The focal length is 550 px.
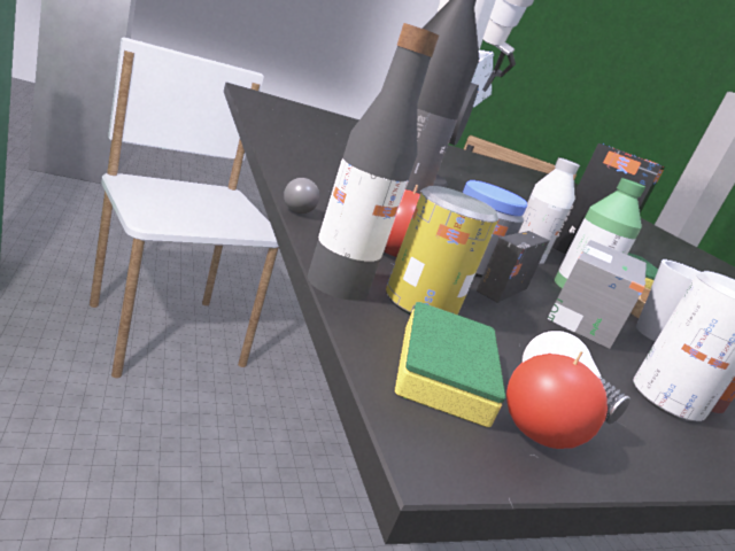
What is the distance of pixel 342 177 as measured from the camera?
46.5 cm

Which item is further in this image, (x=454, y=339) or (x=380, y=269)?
(x=380, y=269)

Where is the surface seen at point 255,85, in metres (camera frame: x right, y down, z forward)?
(-0.353, -0.600, 1.739)

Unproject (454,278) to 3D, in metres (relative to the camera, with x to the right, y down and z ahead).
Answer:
(0.077, 0.003, 0.489)

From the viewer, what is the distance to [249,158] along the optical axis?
2.983 ft

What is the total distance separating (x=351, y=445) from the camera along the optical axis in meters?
0.36

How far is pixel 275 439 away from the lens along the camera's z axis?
1527 millimetres

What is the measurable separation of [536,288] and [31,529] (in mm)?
1073

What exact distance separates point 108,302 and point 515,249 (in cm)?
165.1

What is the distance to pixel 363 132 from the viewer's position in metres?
0.45

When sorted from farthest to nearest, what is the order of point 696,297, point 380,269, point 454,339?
point 380,269 → point 696,297 → point 454,339

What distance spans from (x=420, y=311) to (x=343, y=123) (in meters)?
1.09

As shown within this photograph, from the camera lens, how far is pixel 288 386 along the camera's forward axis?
5.782 feet

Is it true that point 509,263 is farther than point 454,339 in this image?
Yes

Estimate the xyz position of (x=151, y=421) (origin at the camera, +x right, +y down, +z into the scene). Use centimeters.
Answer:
(-56.6, 38.3, 144.0)

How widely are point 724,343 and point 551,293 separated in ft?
0.83

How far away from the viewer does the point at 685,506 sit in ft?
1.24

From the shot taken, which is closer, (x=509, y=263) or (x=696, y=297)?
(x=696, y=297)

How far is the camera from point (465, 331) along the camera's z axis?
44.7 cm

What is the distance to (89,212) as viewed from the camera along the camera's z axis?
2.44 meters

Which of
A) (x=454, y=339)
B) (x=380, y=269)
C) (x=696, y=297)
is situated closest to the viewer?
(x=454, y=339)

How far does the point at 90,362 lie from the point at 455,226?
1.43 meters

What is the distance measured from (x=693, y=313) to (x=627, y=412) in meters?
0.10
